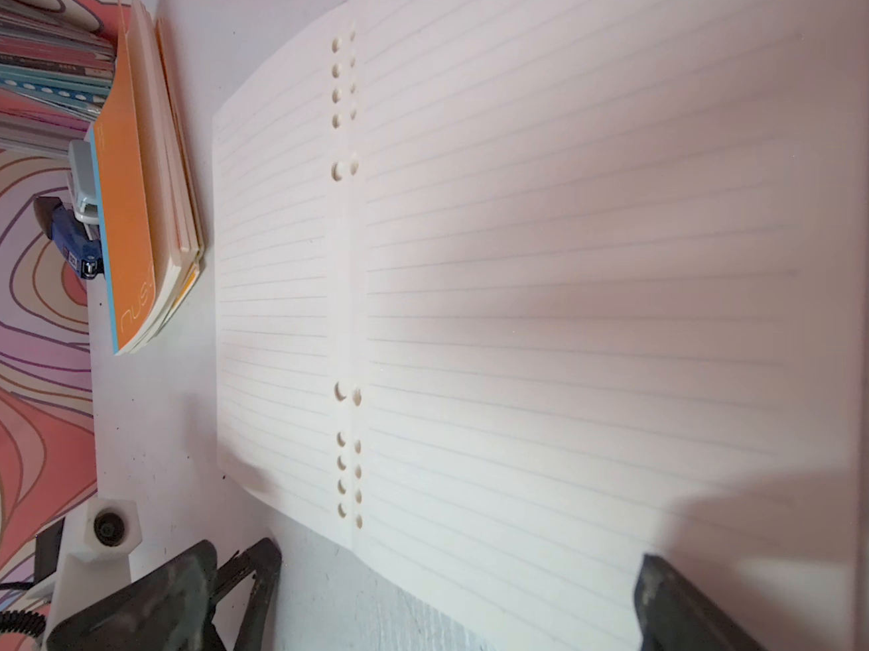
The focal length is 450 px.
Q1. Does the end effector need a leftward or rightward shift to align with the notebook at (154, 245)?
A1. Left

